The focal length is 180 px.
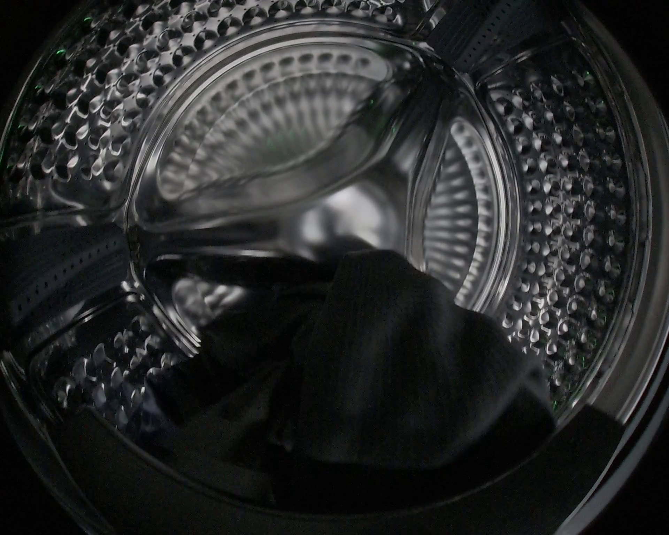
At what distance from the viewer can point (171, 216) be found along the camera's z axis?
143 millimetres

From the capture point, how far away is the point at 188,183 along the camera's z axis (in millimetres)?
144

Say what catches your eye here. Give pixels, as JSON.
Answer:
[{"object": "dark clothes", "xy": [390, 362]}, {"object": "washing machine drum", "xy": [558, 174]}]

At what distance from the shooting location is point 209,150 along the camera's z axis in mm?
139
